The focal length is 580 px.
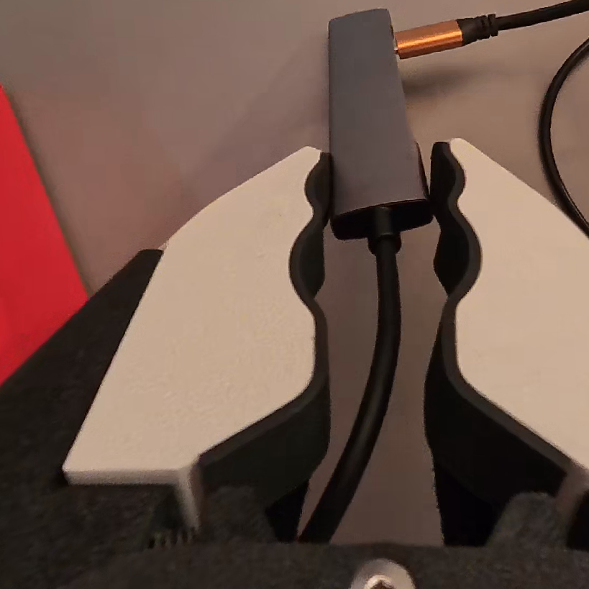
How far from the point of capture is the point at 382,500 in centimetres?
20.0

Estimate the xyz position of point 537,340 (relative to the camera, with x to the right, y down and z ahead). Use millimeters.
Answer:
(34, 6, 77)

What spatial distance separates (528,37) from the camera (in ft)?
0.588

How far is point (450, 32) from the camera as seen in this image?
0.546 feet

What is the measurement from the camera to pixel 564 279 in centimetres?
8.4

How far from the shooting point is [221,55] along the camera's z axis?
20.1 centimetres

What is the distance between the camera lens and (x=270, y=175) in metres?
0.112

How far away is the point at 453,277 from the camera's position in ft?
0.335

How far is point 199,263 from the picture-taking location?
0.312ft

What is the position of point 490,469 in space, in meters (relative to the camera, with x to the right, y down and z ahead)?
(0.024, 0.020, 0.072)

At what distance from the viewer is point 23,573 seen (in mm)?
64
